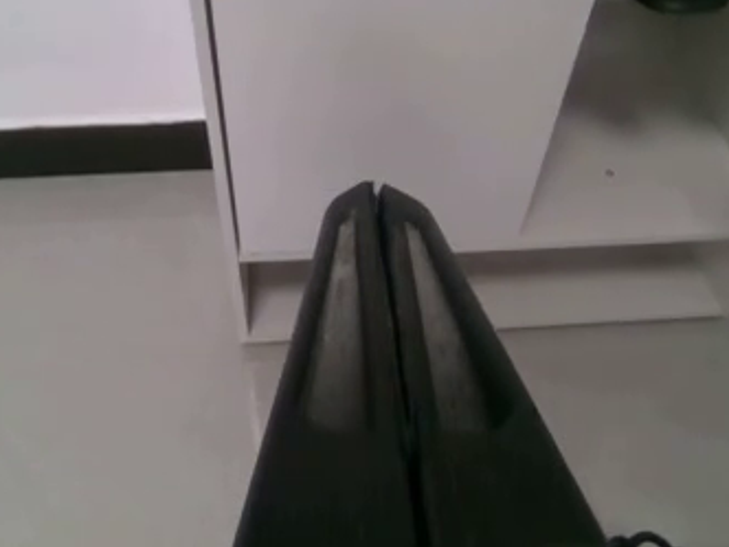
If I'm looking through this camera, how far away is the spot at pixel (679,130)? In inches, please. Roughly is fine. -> 24 inches
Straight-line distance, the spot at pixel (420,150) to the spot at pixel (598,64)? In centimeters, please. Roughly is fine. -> 27 centimeters
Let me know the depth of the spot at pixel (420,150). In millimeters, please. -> 459 millimeters
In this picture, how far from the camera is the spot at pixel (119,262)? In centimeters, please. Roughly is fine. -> 64 centimeters
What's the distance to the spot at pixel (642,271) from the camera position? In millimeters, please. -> 651 millimeters
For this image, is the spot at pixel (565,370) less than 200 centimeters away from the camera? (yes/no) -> Yes
